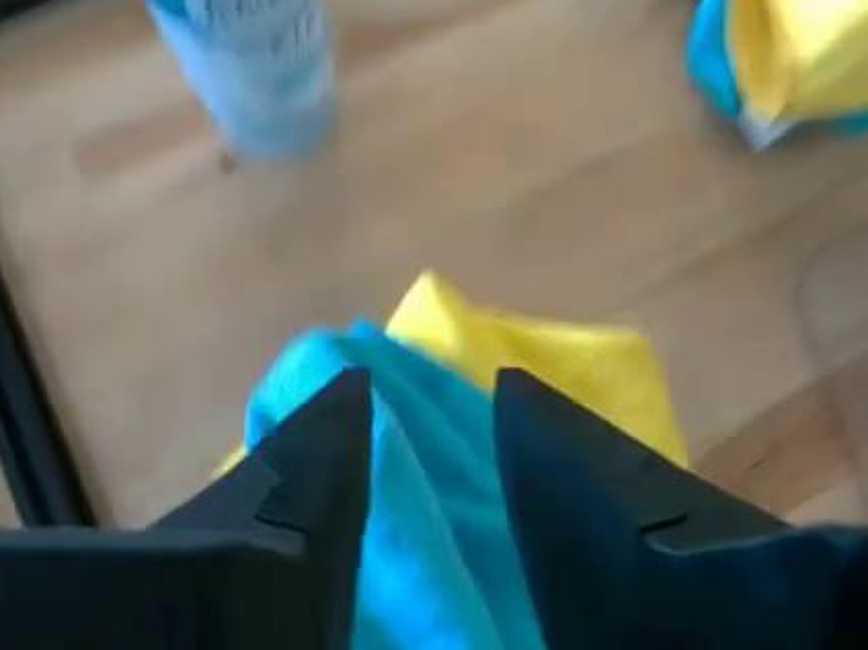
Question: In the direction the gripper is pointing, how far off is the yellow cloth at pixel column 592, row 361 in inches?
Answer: 6.1 inches.

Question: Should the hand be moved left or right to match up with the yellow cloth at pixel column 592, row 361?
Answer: Right.

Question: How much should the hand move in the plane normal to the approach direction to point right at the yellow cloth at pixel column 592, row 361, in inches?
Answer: 3.1 inches to the right / 2.7 inches down.

